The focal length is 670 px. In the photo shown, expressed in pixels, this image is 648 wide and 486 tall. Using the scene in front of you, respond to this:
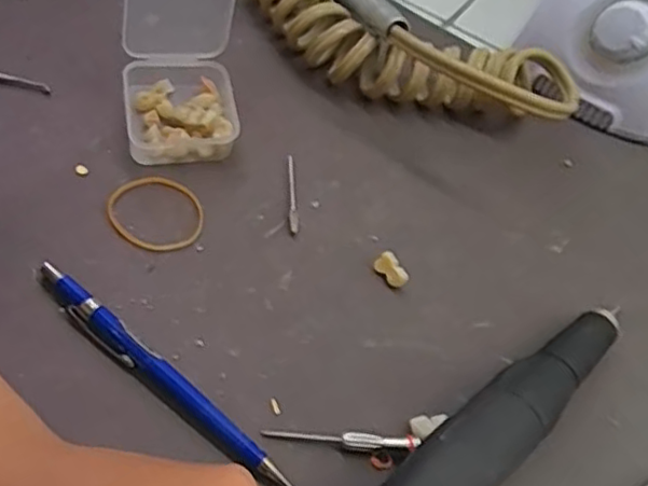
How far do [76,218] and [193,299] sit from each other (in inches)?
2.67

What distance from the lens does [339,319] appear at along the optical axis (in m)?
0.306

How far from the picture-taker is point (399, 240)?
0.332 metres

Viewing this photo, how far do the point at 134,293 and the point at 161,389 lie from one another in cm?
4.6

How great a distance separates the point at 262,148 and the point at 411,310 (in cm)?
11.0

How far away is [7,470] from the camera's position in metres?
0.182

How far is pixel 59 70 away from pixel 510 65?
238mm

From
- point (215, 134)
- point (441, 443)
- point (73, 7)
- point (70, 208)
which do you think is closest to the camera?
point (441, 443)

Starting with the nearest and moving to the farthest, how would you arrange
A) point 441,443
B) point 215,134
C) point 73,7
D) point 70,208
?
1. point 441,443
2. point 70,208
3. point 215,134
4. point 73,7

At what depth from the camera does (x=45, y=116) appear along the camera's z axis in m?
0.324

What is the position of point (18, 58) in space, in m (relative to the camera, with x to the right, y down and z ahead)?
(-0.165, -0.101, 0.341)

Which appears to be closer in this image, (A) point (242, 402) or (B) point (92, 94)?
(A) point (242, 402)

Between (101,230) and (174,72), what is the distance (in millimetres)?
101

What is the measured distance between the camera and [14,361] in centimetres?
25.2

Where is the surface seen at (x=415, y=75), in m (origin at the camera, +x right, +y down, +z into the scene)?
(0.046, -0.087, 0.366)

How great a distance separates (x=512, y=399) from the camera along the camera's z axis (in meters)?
0.273

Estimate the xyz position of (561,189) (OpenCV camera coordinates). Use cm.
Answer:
(11.7, -2.8, 37.1)

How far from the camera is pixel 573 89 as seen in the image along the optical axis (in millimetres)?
367

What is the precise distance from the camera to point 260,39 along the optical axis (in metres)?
0.392

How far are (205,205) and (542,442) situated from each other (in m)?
0.174

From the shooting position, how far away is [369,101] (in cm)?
38.1

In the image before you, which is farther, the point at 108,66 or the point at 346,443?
the point at 108,66

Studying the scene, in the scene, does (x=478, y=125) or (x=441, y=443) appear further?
(x=478, y=125)
